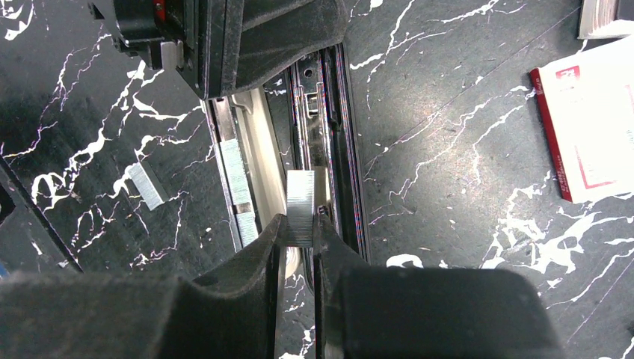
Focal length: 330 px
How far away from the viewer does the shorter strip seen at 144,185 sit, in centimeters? 21.6 cm
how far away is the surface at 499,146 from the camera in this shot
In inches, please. 6.7 in
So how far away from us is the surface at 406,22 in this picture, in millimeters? 172 mm
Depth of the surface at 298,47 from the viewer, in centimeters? 13.5 cm
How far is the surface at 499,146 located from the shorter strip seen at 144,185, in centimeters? 21.8 cm
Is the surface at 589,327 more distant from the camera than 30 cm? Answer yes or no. no
